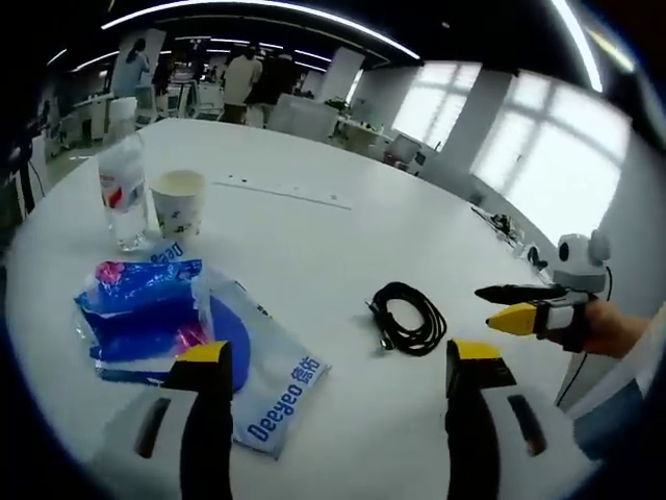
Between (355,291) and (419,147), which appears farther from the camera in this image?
(419,147)

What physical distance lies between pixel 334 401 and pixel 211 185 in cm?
39.1

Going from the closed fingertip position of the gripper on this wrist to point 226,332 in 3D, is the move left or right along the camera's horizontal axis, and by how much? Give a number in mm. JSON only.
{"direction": "left", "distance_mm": 95}

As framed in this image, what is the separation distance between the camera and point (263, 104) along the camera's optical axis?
2.058 metres

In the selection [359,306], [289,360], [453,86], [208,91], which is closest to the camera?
[289,360]

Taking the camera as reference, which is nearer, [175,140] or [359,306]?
[359,306]

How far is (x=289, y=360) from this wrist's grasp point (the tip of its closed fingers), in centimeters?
7.7

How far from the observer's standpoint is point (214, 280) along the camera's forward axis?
0.632ft

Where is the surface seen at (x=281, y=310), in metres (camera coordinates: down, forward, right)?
(0.066, 0.219, -0.061)

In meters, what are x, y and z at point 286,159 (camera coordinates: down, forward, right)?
(-0.253, 0.581, -0.152)

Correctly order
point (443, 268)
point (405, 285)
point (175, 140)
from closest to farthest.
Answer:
point (405, 285), point (443, 268), point (175, 140)

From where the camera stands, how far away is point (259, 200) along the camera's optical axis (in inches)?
14.42

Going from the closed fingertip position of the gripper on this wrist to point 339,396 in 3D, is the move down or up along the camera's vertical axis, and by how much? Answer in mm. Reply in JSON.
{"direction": "down", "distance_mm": 84}

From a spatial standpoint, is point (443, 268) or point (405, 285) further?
point (443, 268)

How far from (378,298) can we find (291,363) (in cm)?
14.3

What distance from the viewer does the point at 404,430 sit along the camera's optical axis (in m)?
0.150

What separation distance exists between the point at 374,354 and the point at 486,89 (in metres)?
3.391

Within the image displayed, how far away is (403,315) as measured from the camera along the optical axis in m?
0.279

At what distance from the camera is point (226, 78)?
5.841 ft

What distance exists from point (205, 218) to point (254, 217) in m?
0.079

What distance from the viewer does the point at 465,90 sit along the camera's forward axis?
221.8 cm

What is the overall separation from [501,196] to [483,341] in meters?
2.321

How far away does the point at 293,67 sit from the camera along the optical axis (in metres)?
1.852

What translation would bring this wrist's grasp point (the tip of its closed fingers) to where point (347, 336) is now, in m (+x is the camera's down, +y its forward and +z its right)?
(0.045, 0.098, 0.010)

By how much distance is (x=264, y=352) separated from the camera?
169 mm

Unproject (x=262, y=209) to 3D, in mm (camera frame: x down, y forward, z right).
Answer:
(-64, 348, -129)

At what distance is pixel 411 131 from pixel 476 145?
152.6 cm
